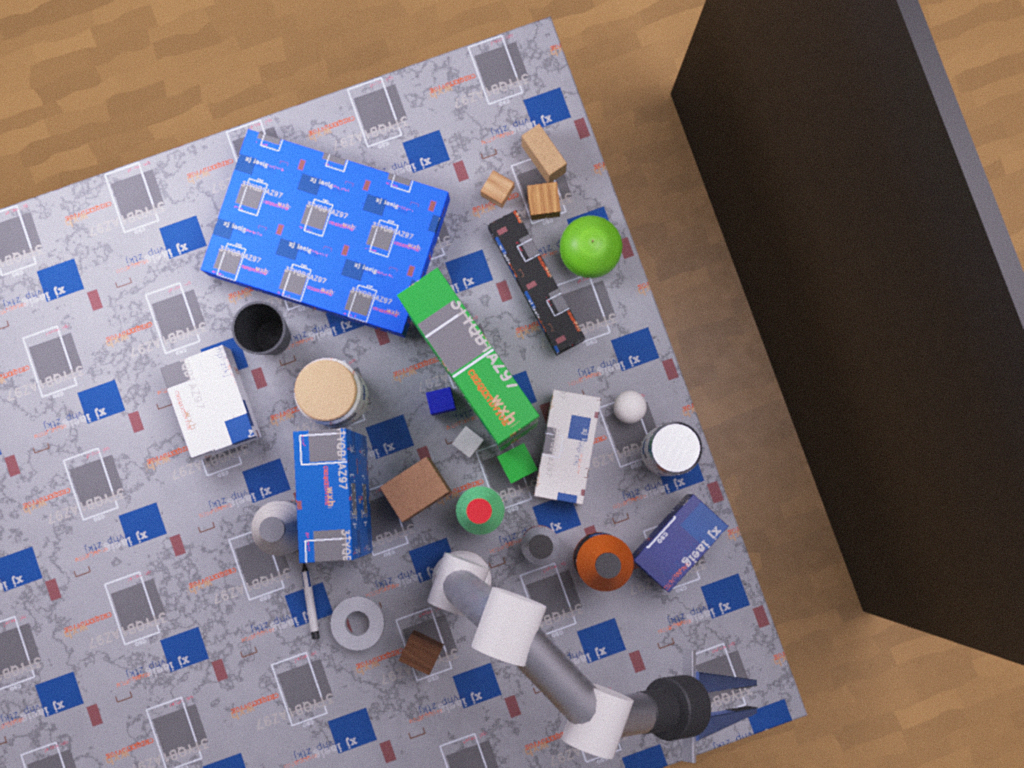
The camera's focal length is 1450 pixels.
**Question:** How far away from the viewer does the block at (517, 463) sit? No need to be exact.
**Answer:** 187 cm

**Question:** How far is pixel (64, 470) away from the block at (517, 463)? No need to be exact.
**Answer:** 60 cm

**Question:** Tell me the distance from the viewpoint to the bottle at (540, 545). No need to be exact.
**Answer:** 178 cm

**Question:** Looking at this photo, what's the depth of the jar at (331, 393)? No need to be exact.
**Answer:** 179 cm

**Question:** Estimate the distance from the camera to pixel (665, 564). No need to be exact.
**Answer:** 182 cm

**Question:** Compute the depth of pixel (228, 473) in camera coordinates. No need to be exact.
**Answer:** 191 cm

**Question:** Pixel (207, 129) closer than pixel (275, 211)?
**Answer:** no

**Question:** how far away is pixel (64, 470) from the camera in this shot
No need to be exact.
**Answer:** 191 cm

